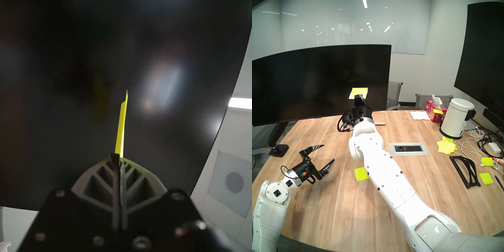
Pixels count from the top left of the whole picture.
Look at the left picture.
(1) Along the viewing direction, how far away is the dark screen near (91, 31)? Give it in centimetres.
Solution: 17.4cm
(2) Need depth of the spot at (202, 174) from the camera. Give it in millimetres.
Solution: 2109mm
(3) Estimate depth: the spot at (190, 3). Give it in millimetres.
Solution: 190mm
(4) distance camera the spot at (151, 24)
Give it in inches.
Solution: 7.4in
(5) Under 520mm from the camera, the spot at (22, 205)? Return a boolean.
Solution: true
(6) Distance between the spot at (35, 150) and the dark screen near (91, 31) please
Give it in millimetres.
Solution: 162mm
